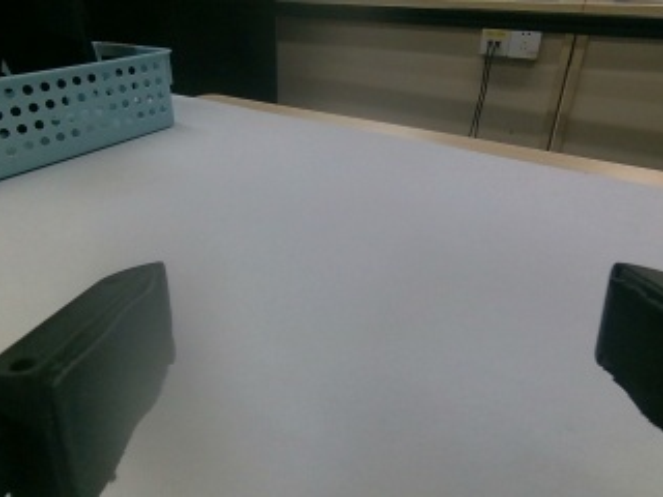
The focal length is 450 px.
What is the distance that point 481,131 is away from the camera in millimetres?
1520

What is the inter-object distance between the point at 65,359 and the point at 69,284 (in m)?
0.236

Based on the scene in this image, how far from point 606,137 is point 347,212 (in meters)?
1.351

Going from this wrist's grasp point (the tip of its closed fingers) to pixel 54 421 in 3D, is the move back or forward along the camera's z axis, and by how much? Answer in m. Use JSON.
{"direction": "back", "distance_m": 0.052}

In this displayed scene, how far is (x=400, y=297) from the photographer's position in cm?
25.5

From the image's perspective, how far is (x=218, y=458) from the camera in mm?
172

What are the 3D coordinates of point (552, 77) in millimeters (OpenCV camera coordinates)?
(673, -521, 1347)

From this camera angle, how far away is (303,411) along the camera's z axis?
0.623ft

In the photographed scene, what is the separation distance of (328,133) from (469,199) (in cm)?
20.8

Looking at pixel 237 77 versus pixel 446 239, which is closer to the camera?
pixel 446 239

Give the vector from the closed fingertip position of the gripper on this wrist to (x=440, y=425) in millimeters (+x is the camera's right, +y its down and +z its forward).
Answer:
(33, 64, 70)

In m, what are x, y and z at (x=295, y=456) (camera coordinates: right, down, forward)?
(-0.014, 0.080, 0.172)

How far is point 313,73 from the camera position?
1.704m

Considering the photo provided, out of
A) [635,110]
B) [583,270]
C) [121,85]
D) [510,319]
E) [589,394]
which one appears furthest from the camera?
[635,110]

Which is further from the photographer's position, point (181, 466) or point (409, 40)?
point (409, 40)

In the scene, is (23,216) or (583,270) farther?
(23,216)

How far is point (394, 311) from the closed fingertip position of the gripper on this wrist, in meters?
0.137

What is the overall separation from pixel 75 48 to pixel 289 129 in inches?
9.11

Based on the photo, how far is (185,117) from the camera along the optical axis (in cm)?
56.3

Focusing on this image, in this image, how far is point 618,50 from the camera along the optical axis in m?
1.245

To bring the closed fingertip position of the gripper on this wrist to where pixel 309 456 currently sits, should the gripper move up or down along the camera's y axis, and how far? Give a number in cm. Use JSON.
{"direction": "down", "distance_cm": 7.2}

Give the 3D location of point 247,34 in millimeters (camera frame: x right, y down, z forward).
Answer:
(-237, -609, 1278)

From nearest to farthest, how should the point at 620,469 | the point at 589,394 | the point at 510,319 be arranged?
the point at 620,469, the point at 589,394, the point at 510,319

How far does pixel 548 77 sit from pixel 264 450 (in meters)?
1.489

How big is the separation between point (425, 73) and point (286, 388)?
1508mm

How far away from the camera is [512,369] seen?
0.681 ft

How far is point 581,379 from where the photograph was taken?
0.201m
